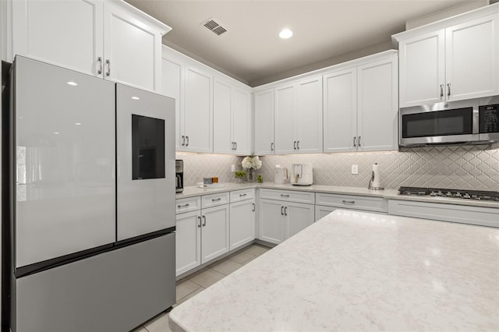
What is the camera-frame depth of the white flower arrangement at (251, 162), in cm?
372.7
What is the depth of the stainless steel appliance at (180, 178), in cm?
258.4
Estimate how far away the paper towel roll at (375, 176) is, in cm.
281.2
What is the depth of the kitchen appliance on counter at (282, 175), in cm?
358.0
